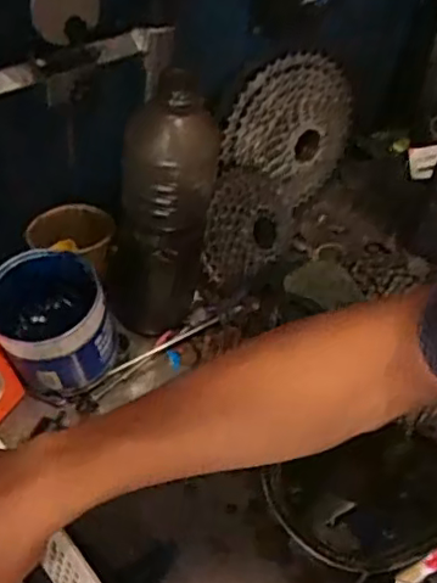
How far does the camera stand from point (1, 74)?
1.708ft

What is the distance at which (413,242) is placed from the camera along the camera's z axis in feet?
2.511

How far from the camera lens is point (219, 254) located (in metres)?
0.698

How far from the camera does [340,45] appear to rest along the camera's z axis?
737mm

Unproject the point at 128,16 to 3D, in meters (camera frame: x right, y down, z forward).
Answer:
(-0.081, -0.235, 0.629)

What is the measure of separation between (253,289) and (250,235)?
71mm

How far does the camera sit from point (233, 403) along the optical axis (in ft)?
1.366

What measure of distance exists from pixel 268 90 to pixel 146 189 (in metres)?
0.241

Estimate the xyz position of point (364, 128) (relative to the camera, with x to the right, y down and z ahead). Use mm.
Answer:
(164, -185, 868)

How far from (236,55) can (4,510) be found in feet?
1.615

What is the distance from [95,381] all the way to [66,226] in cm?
15.6

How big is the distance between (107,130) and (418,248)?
359mm

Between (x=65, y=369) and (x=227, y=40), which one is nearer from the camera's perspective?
(x=65, y=369)

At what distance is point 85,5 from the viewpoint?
50.0cm

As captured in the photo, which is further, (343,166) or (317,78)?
(343,166)

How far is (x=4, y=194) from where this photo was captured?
0.580 metres

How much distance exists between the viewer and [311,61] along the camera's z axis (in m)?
0.742

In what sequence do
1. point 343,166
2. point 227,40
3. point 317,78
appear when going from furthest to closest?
point 343,166 > point 317,78 > point 227,40

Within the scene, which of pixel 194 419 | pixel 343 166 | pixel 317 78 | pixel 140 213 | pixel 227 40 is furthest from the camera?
pixel 343 166

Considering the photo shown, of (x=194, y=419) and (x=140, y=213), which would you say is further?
(x=140, y=213)

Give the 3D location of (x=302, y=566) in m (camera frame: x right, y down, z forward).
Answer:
(0.067, 0.225, 0.563)

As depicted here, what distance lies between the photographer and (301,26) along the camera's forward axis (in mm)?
689
